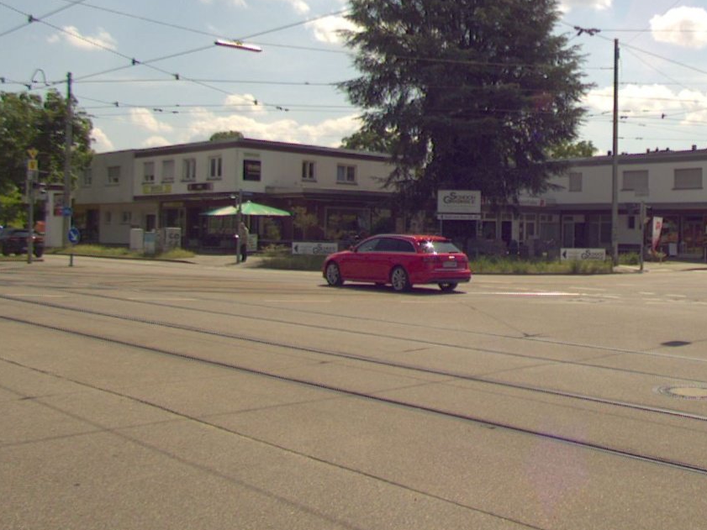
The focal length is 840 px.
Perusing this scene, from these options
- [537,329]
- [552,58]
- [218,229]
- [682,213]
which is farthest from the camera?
[218,229]

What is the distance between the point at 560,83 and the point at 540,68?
1453 mm

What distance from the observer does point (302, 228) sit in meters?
49.0

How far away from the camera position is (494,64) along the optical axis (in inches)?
1758

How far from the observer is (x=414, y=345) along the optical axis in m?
11.6

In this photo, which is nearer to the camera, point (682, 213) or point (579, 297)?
point (579, 297)

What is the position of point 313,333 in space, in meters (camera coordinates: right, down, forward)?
(-0.57, 1.01, 13.25)

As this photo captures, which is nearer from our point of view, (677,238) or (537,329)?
(537,329)

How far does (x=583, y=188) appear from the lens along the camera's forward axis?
5849 cm

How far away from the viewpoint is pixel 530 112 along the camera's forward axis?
42.2 meters

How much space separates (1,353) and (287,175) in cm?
4505

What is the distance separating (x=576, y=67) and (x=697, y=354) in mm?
36167

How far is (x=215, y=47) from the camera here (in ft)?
93.6

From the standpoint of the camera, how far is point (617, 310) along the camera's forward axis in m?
16.8

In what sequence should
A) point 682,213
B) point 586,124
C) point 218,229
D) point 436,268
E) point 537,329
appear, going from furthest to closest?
point 218,229 > point 682,213 > point 586,124 > point 436,268 > point 537,329

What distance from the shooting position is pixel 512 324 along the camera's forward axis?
559 inches

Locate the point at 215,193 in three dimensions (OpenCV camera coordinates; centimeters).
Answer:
(-842, -443, 5530)

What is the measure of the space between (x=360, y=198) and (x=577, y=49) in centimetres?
1626

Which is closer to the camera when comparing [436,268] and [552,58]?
[436,268]

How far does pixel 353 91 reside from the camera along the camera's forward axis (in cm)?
4701

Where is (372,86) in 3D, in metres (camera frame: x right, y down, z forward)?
(1.11, -9.51, 46.09)

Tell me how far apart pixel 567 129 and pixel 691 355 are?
36038 mm

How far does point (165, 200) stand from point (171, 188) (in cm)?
117
